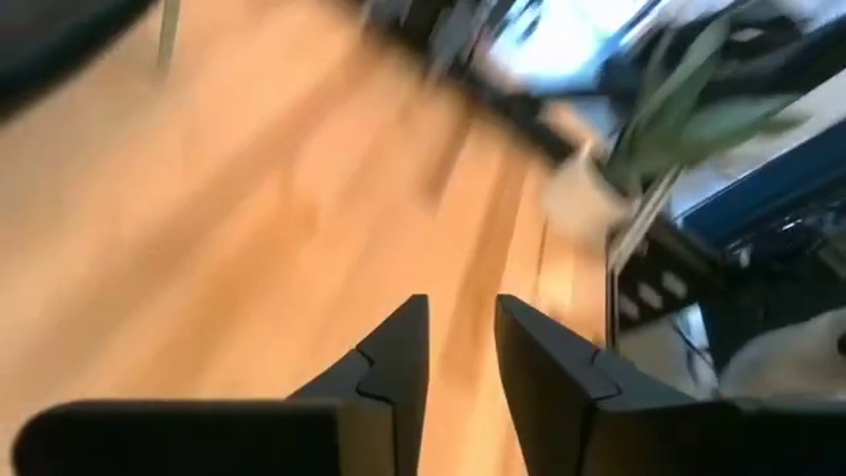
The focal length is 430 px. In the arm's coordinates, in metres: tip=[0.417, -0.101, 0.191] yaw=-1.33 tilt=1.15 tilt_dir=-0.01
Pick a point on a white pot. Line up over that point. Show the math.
White pot: at (586, 206)
Where the gripper would land: below the image
Error right in the image ~ 0.264 m
Error up in the image ~ 0.295 m
Image right, in the arm's axes = (cos(yaw), sin(yaw)) = (cos(-1.33), sin(-1.33)) = (0.238, -0.971)
Image up, in the arm's axes = (-sin(yaw), cos(yaw)) = (0.971, 0.238)
Move = error right * image right + error up * image up = 0.264 * (0.238, -0.971) + 0.295 * (0.971, 0.238) = (0.349, -0.186) m
New position = tip + move = (0.417, -0.101) + (0.349, -0.186) = (0.766, -0.287) m
Length of the move = sqrt(0.349**2 + (-0.186)**2) = 0.395 m
Lined up already (within 0.02 m)? 0.395 >= 0.02, so no
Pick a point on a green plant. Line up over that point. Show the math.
Green plant: at (680, 131)
Where the gripper would land: below the image
Error right in the image ~ 0.278 m
Error up in the image ~ 0.302 m
Image right, in the arm's axes = (cos(yaw), sin(yaw)) = (cos(-1.33), sin(-1.33)) = (0.238, -0.971)
Image up, in the arm's axes = (-sin(yaw), cos(yaw)) = (0.971, 0.238)
Move = error right * image right + error up * image up = 0.278 * (0.238, -0.971) + 0.302 * (0.971, 0.238) = (0.359, -0.198) m
New position = tip + move = (0.417, -0.101) + (0.359, -0.198) = (0.776, -0.299) m
Length of the move = sqrt(0.359**2 + (-0.198)**2) = 0.410 m
Lined up already (within 0.02 m)? 0.410 >= 0.02, so no
